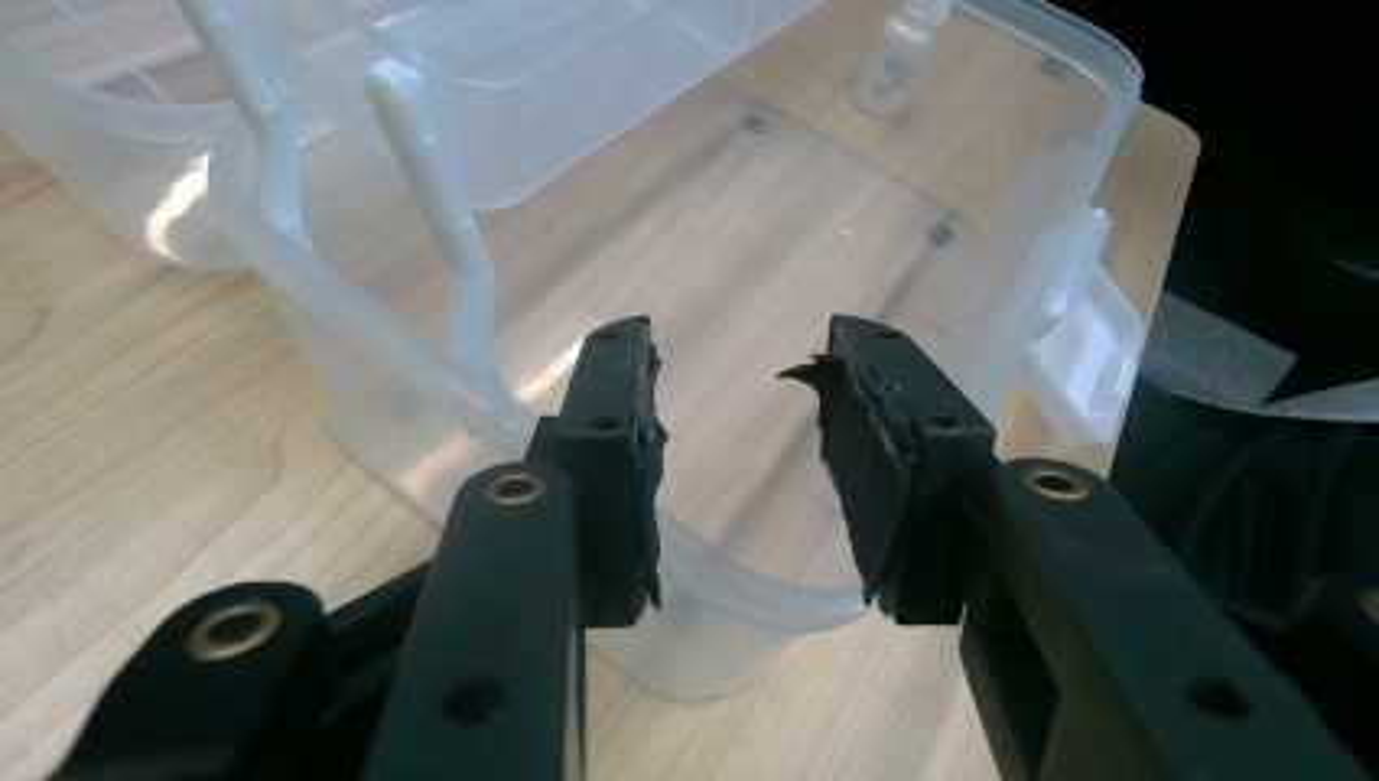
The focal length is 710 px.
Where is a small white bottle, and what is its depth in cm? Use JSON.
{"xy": [889, 82], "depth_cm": 41.7}
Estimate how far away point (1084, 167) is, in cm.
24.4
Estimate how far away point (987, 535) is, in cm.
7.8
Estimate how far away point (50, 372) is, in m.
0.231
